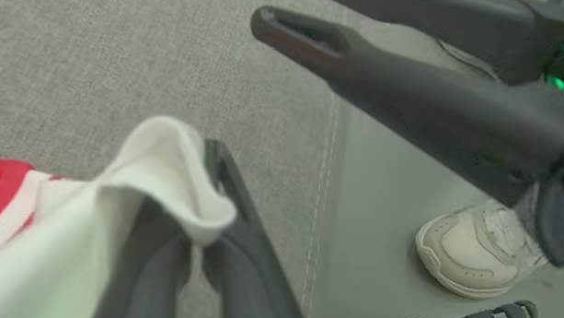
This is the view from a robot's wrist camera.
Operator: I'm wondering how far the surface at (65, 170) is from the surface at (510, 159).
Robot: Somewhere around 5.2 in.
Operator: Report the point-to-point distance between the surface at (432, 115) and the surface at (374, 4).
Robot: roughly 2.6 in
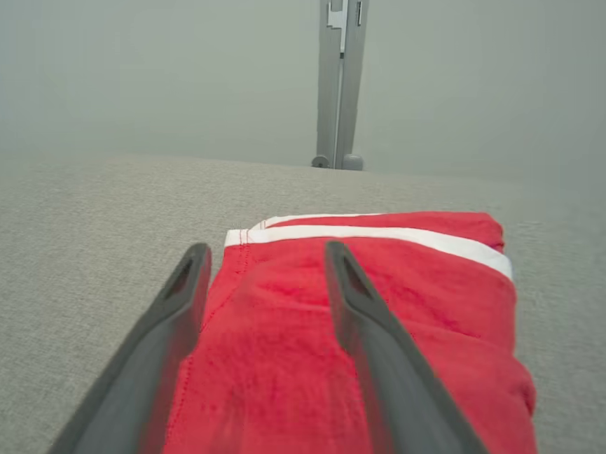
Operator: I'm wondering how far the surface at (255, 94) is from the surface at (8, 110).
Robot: Somewhere around 26.3 in.
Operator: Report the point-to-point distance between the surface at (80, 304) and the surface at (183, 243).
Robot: roughly 3.3 in
